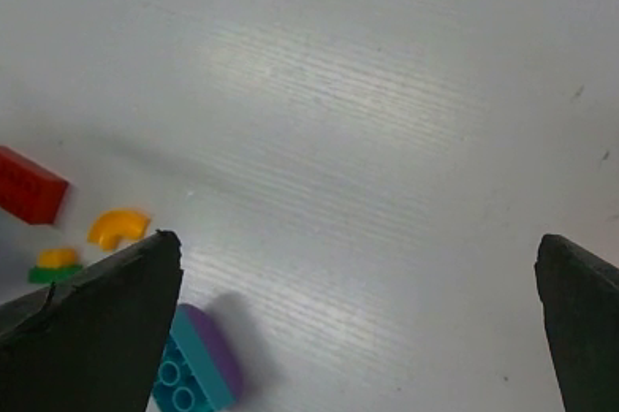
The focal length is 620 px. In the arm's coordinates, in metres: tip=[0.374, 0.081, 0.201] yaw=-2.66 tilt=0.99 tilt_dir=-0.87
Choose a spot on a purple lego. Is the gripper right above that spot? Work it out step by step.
Purple lego: at (201, 322)
Spot straight below the gripper: (484, 231)
Gap right in the picture ≈ -0.161 m
Gap up in the picture ≈ -0.053 m
Picture right, in the arm's axes = (cos(yaw), sin(yaw)) = (cos(-2.66), sin(-2.66)) = (-0.886, -0.463)
Picture up, in the arm's axes = (-sin(yaw), cos(yaw)) = (0.463, -0.886)
Move = gap right × picture right + gap up × picture up = -0.161 × (-0.886, -0.463) + (-0.053) × (0.463, -0.886) = (0.118, 0.122) m
Goal = tip + move = (0.374, 0.081) + (0.118, 0.122) = (0.492, 0.203) m
Distance to move = √(0.118² + 0.122²) = 0.170 m
Lined up (within 0.02 m)? 0.170 ≥ 0.02, so no
